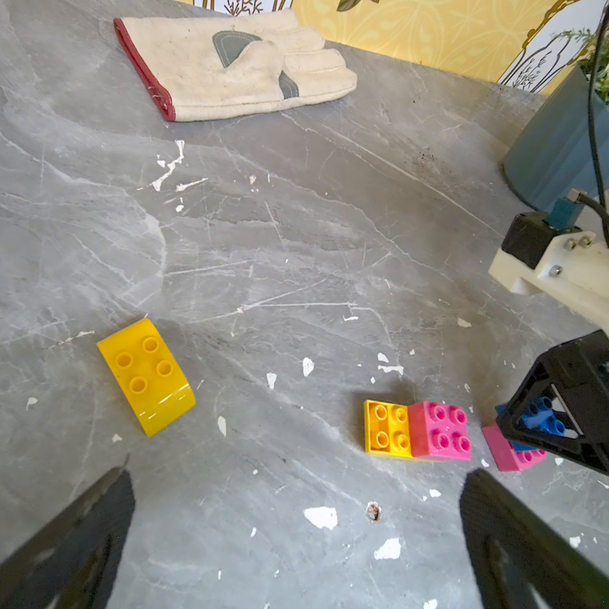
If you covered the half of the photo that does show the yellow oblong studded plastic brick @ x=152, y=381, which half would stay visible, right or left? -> Right.
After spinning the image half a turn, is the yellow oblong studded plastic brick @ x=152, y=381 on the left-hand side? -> No.
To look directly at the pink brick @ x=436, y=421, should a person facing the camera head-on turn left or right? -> Left.
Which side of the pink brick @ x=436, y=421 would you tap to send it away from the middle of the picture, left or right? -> Left.
